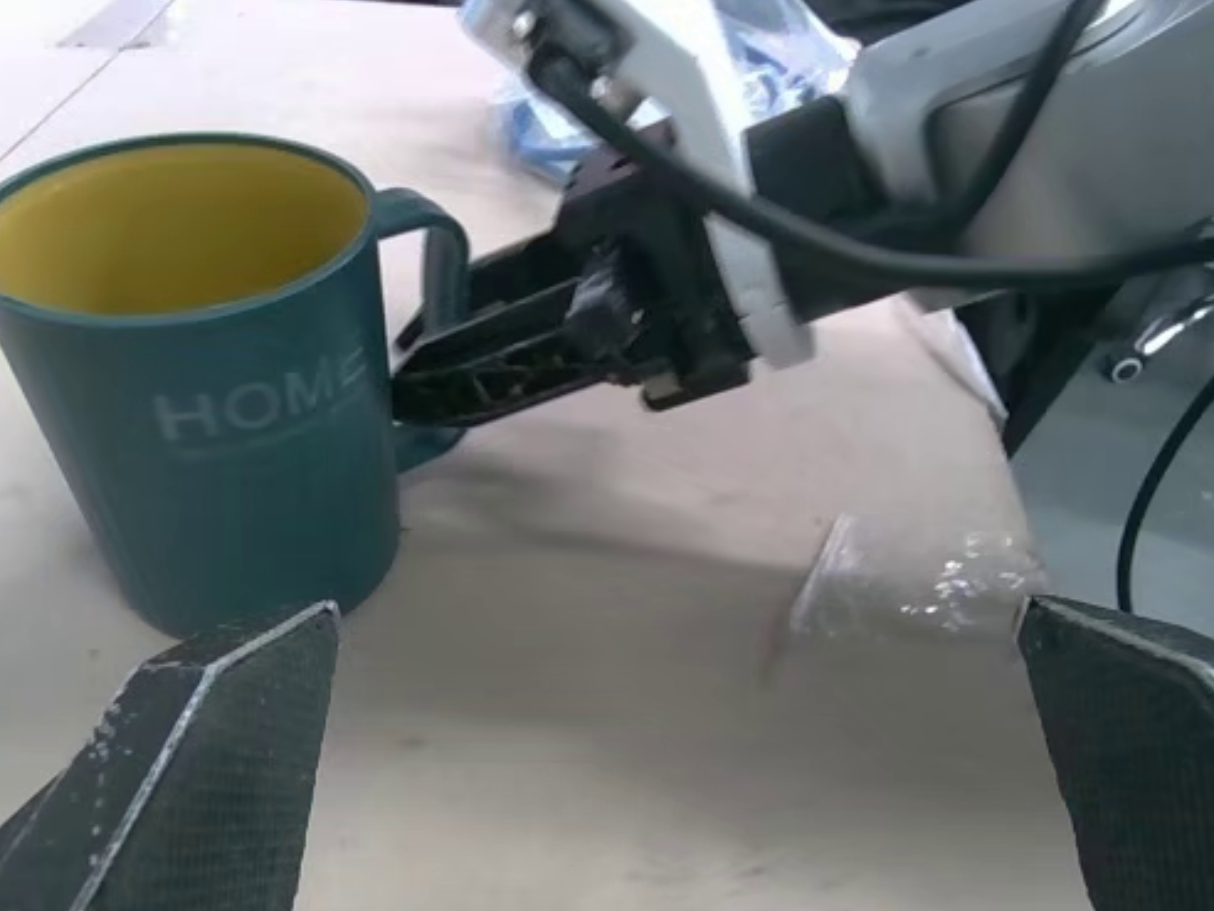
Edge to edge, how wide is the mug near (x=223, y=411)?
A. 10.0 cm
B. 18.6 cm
A.

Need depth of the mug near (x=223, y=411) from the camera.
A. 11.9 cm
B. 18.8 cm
B.

